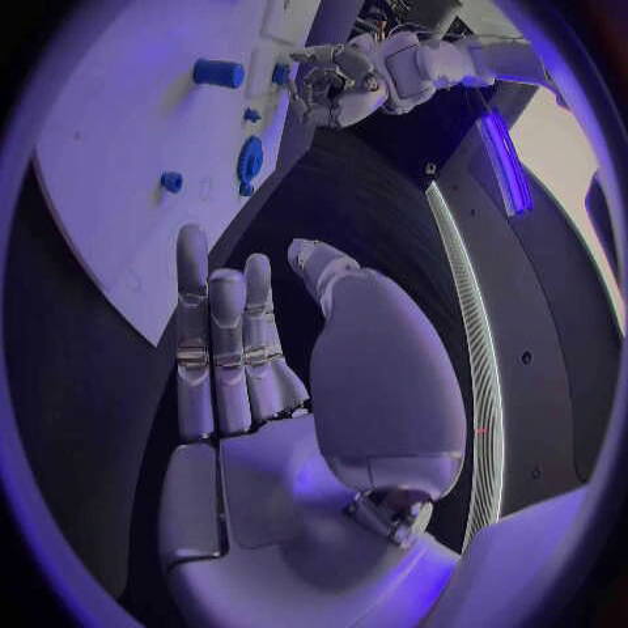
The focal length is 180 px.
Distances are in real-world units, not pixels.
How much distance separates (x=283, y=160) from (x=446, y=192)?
2.660 m

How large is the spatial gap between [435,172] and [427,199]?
1.233 feet

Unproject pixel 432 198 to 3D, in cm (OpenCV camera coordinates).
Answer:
(187.5, -139.9, 208.8)

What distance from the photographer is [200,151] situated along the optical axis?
12.4 cm

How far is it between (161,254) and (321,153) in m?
1.727

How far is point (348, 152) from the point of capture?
1608mm

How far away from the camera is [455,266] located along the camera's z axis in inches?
64.91

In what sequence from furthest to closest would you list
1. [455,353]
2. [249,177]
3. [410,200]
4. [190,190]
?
[410,200], [455,353], [249,177], [190,190]

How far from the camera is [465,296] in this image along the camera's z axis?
58.51 inches

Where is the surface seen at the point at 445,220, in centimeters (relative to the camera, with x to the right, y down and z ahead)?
(184.1, -100.0, 184.2)

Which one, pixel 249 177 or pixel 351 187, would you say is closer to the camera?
pixel 249 177

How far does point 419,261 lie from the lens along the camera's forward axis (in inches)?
56.31

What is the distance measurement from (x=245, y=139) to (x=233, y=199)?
76 mm

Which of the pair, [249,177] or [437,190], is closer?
[249,177]

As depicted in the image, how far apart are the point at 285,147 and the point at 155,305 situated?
0.402m

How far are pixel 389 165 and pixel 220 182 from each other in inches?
101.97

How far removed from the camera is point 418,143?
169.0 cm

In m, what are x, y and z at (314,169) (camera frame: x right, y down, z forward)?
(0.042, -0.946, 1.273)

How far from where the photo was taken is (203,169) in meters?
0.141

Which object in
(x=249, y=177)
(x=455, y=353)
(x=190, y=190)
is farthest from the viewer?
(x=455, y=353)

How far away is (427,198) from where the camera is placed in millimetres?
2167

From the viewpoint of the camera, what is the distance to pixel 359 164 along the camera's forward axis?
159.2 cm
